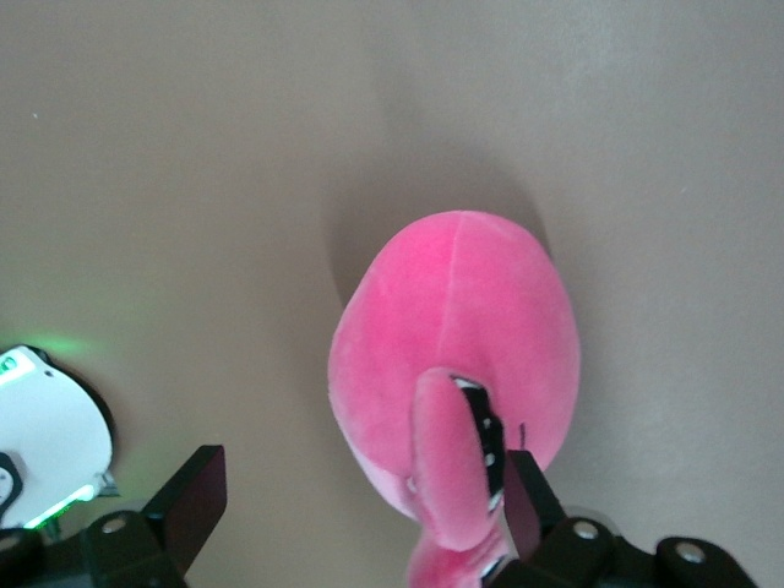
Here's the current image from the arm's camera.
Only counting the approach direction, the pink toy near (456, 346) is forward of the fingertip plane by 0.055 m.
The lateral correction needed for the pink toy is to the right.
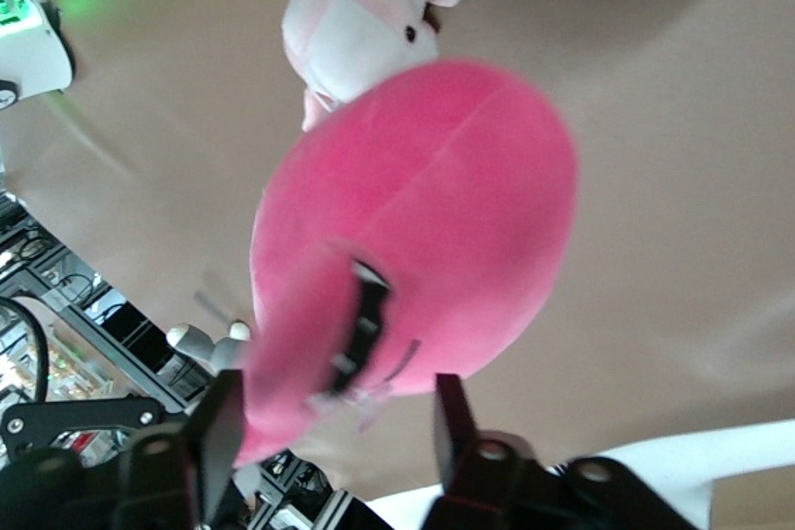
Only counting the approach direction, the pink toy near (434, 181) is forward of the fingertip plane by 0.058 m.
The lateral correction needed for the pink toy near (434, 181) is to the right.
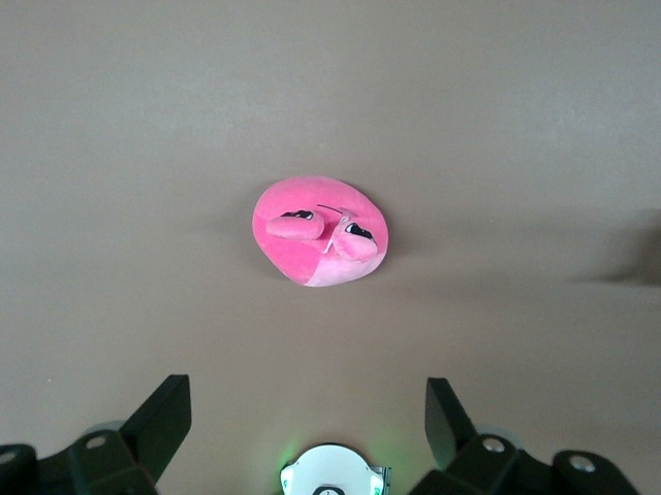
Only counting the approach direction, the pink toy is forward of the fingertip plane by 0.282 m.
